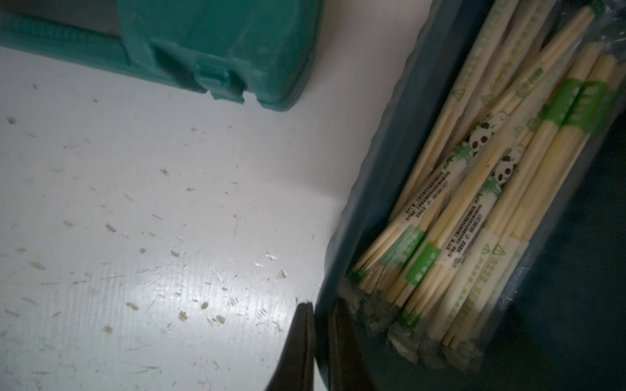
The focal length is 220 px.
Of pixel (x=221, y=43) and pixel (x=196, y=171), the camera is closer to pixel (x=221, y=43).
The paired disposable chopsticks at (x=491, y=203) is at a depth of 142 mm.
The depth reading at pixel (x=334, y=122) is 143 mm.
